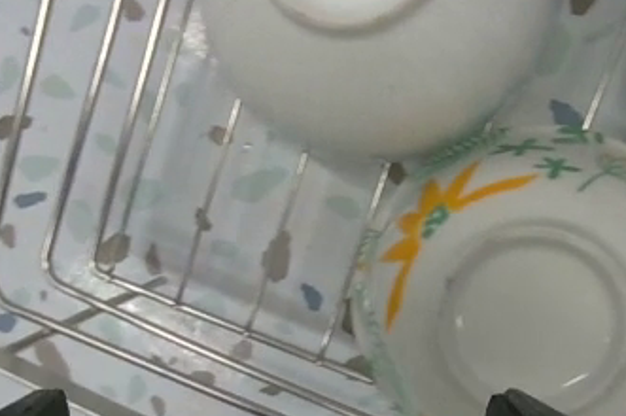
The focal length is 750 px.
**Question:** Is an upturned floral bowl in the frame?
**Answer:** Yep.

